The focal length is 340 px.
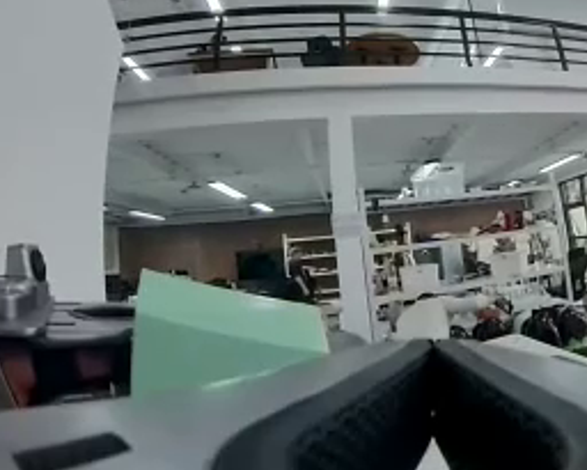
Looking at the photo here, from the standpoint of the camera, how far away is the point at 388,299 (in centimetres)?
296.3

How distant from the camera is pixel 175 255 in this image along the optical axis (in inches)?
331.60

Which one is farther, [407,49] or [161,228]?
[161,228]

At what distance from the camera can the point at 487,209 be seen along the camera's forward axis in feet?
22.568

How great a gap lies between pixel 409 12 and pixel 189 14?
2445 mm

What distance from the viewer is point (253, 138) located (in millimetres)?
4240

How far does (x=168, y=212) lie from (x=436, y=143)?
6175 millimetres

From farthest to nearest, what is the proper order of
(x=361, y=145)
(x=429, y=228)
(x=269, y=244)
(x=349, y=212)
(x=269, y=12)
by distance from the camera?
1. (x=269, y=244)
2. (x=429, y=228)
3. (x=361, y=145)
4. (x=269, y=12)
5. (x=349, y=212)

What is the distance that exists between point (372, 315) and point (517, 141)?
12.103ft

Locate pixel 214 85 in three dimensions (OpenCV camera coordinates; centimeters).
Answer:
(-78.1, -131.5, 312.7)

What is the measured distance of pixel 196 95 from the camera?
124.10 inches

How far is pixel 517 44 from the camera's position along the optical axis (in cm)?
289.2

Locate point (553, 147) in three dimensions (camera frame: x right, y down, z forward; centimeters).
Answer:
(436.7, -142.4, 461.5)

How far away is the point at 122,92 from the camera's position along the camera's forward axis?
10.862ft

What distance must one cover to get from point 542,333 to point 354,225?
71.06 inches

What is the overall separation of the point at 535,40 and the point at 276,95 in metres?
3.176

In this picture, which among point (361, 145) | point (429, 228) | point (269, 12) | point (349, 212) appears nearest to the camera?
point (349, 212)

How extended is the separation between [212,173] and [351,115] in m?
3.373

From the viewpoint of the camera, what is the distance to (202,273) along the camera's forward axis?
8313mm

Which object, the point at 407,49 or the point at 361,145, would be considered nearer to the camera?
the point at 407,49

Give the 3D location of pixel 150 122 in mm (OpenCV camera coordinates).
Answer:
(-1401, -1001, 3317)

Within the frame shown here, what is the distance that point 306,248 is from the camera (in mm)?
8144

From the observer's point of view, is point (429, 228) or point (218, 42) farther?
point (429, 228)
